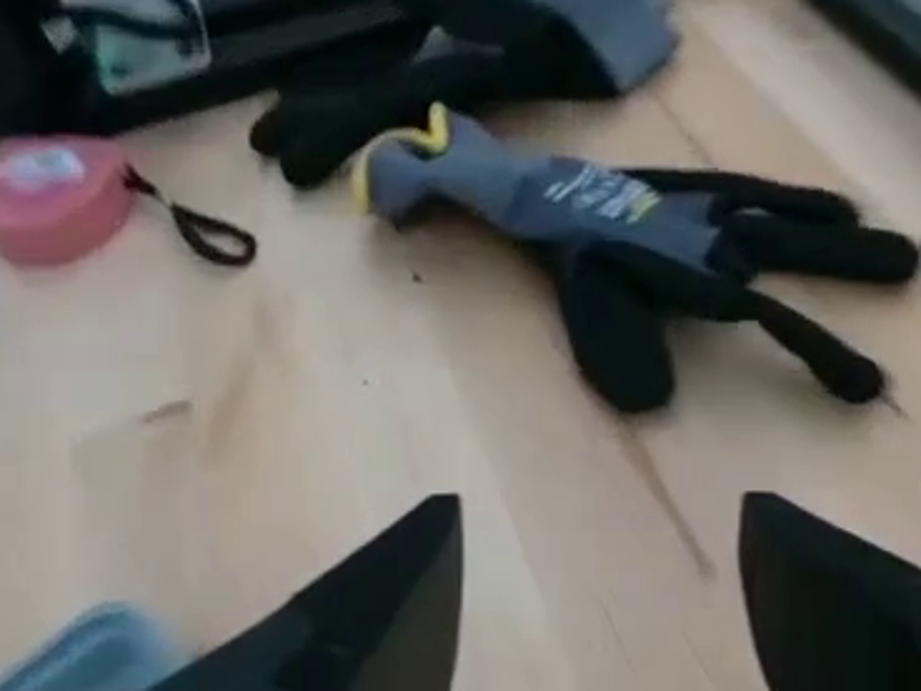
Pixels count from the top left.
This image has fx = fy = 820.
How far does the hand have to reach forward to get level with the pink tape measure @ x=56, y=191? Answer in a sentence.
For the fingertips to be even with the pink tape measure @ x=56, y=191, the arm must advance 0.246 metres.
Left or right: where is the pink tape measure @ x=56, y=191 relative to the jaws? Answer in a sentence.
Measured against the claw, the pink tape measure @ x=56, y=191 lies left.
